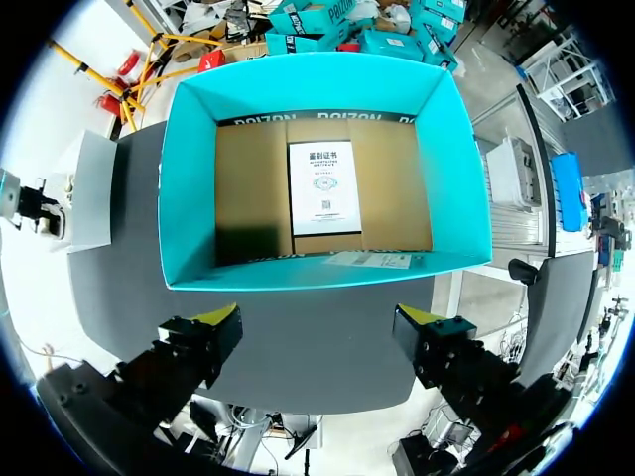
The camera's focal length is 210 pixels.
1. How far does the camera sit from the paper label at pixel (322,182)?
Around 0.34 m.
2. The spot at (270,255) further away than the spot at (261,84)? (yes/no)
Yes.
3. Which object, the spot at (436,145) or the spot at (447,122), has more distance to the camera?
The spot at (436,145).
